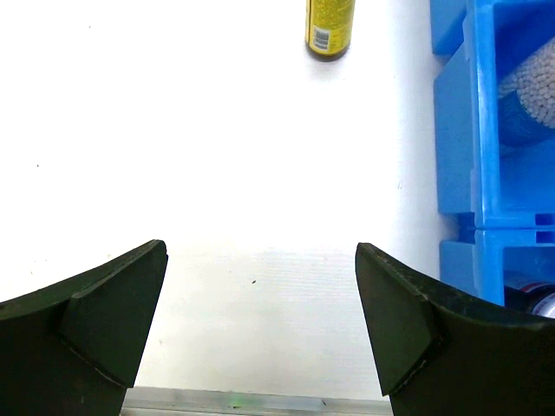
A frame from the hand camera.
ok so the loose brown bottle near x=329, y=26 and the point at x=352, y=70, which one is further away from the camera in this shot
the point at x=352, y=70

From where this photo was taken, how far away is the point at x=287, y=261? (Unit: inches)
13.1 inches

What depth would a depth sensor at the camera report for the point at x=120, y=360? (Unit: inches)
4.3 inches

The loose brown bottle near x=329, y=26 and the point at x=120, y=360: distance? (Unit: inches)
11.0 inches

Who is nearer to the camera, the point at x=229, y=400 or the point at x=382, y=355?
the point at x=382, y=355

